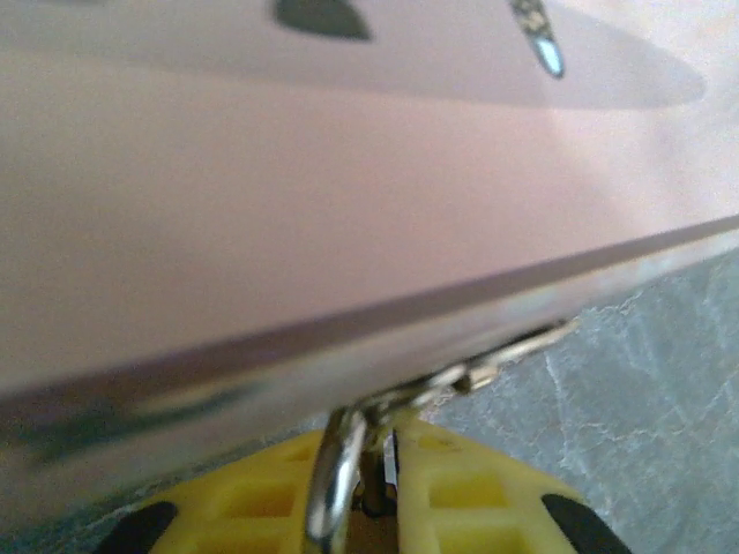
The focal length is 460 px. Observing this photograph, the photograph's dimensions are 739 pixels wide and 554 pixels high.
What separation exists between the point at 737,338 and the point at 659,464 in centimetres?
12.2

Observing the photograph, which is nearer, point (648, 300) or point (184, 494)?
point (184, 494)

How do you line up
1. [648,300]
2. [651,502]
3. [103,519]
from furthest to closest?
[648,300], [651,502], [103,519]

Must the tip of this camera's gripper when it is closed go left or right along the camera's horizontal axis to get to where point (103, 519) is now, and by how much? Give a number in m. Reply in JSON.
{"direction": "left", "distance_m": 0.049}

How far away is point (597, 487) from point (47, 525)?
0.158m

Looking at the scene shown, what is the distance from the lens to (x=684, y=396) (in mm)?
202

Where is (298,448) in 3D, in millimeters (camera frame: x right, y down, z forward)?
(-11, 30, 80)

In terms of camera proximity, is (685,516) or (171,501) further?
(685,516)

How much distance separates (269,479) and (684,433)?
0.651 feet

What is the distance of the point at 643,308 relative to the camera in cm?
20.4

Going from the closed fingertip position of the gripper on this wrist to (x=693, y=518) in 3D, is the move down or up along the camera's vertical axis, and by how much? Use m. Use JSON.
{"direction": "down", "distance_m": 0.061}

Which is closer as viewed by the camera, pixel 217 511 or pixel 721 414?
pixel 217 511

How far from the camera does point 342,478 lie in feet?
0.198

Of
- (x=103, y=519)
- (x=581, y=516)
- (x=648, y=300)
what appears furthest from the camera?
(x=648, y=300)

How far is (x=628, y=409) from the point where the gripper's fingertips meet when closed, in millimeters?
133

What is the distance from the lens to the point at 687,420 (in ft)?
0.650

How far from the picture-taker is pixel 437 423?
12.7 cm

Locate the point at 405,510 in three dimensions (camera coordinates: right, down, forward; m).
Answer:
(0.006, 0.031, 0.061)

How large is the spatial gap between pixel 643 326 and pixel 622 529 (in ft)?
0.284

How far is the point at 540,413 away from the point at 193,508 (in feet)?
0.397

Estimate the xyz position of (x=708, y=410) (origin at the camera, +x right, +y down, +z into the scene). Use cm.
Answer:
(16.1, 6.2, 21.0)

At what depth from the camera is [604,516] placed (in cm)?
15.2

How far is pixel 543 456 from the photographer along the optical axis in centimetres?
14.5

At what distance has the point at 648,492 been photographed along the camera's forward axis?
0.169 metres

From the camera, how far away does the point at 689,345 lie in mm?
218

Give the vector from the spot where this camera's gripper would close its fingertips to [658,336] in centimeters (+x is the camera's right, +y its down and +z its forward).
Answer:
(13.3, -0.8, 11.1)

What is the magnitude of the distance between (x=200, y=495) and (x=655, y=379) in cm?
19.7
